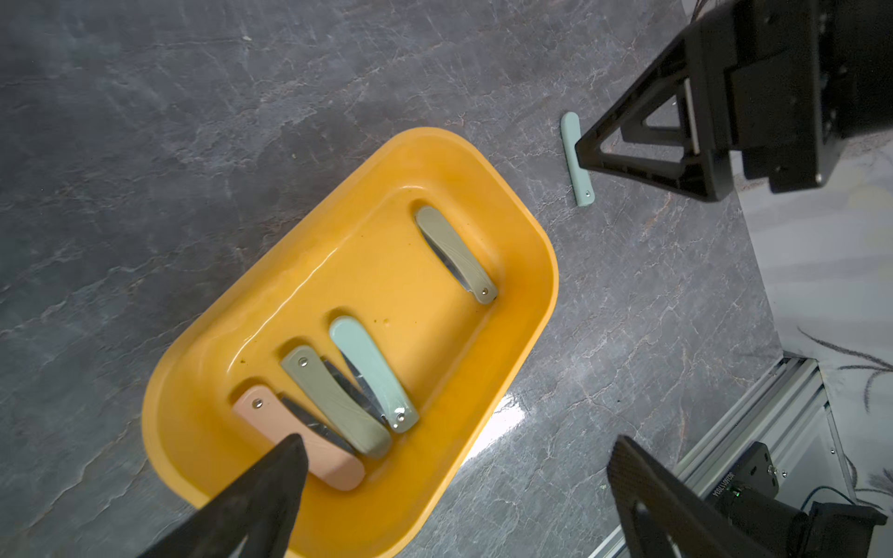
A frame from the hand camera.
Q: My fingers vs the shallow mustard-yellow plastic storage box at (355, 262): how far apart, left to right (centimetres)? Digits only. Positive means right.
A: -7.6
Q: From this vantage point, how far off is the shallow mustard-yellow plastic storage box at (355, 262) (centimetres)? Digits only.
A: 24.5
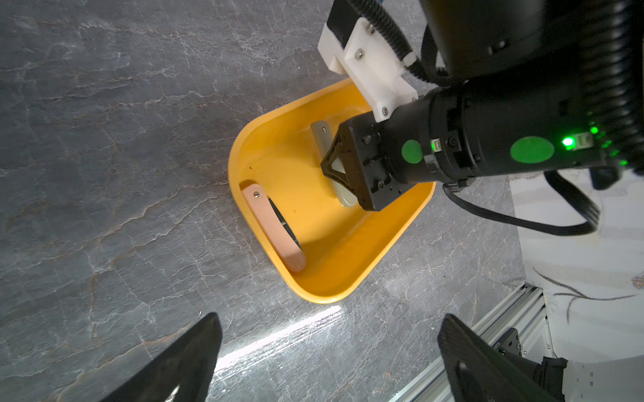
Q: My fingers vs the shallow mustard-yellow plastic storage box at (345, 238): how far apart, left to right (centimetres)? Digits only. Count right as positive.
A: 2.4
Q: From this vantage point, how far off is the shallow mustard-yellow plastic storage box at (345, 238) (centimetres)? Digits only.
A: 28.2
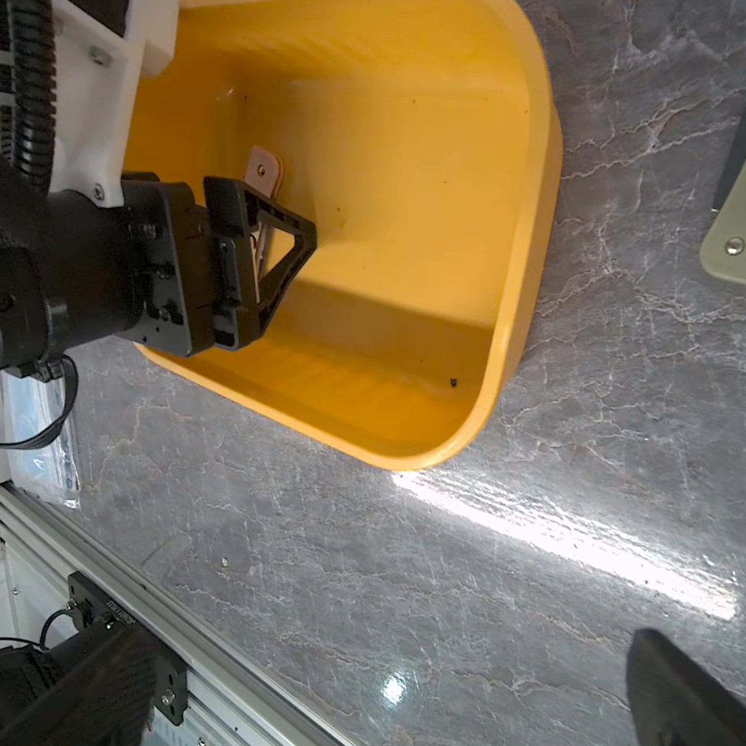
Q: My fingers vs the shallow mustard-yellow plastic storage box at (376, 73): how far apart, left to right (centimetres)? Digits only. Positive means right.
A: -0.6
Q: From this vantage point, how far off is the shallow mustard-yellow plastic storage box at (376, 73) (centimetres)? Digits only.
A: 22.9
